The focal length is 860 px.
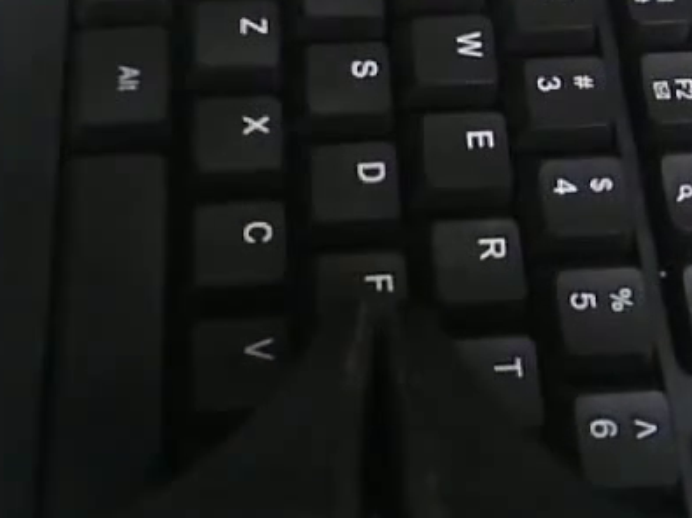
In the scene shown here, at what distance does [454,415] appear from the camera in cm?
8.6

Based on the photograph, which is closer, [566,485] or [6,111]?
[566,485]

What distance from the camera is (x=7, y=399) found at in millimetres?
135

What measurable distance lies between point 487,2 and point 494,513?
109 millimetres

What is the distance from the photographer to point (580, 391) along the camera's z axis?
13.5 centimetres

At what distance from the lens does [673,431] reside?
13.4 centimetres

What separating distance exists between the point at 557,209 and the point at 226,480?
0.086 metres

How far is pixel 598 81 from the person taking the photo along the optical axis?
0.480ft

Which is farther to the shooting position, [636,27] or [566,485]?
[636,27]

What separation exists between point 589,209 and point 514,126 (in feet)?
0.062

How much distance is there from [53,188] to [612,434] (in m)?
0.096

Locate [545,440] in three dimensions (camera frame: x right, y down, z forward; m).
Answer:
(0.030, 0.027, 0.134)

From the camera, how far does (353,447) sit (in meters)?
0.081

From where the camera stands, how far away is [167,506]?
0.068 meters

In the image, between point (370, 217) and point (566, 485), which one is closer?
point (566, 485)

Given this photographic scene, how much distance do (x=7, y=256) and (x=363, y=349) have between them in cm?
7.0

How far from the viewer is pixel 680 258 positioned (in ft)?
0.464

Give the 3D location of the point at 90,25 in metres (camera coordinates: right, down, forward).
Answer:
(-0.045, -0.041, 0.150)

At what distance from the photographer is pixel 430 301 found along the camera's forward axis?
0.138m

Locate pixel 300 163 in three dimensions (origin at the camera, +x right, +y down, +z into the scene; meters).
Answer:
(-0.008, -0.016, 0.144)
